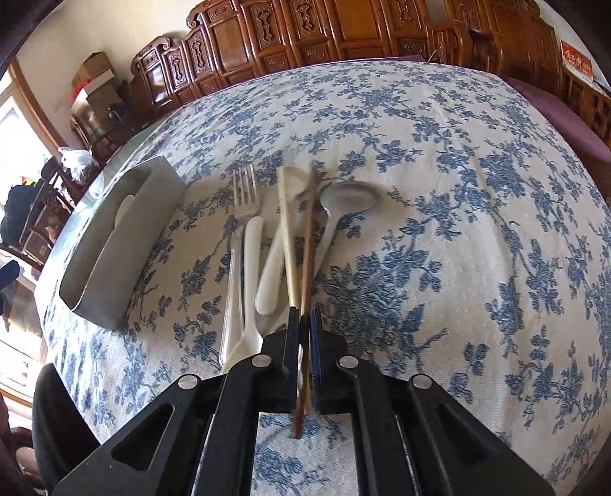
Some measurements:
Operator: what is distance of the spot at pixel (356,379) to the camera
Robot: 7.0 centimetres
Operator: what is distance of the spot at pixel (193,262) to the camera
Robot: 19.1 centimetres
Operator: what is distance of the spot at pixel (268,259) to the camera
Robot: 16.2 centimetres
Operator: what is distance of the spot at pixel (210,113) to the camera
Robot: 43.8 centimetres
Operator: what is distance of the spot at pixel (438,292) to the camera
Robot: 12.4 centimetres
Operator: what is distance of the spot at pixel (230,119) to the camera
Robot: 36.6 centimetres
